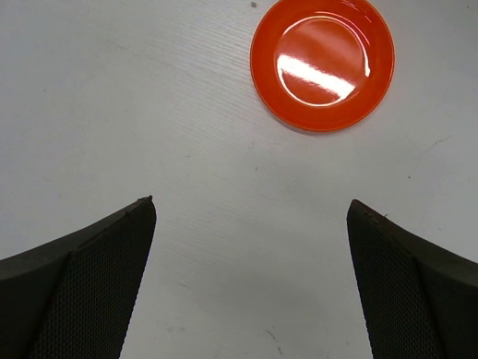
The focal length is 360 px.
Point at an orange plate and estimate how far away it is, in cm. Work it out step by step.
Location: (323, 48)
Endpoints: (250, 58), (393, 58)
Span in pixels = 393 - 250 = 143 px
Actual span ~ 15.3 cm
Depth = focal length * actual span / span in pixels = 360 * 15.3 / 143 = 38.5 cm
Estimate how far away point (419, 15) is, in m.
0.387
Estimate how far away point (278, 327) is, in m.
0.415
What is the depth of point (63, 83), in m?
0.408
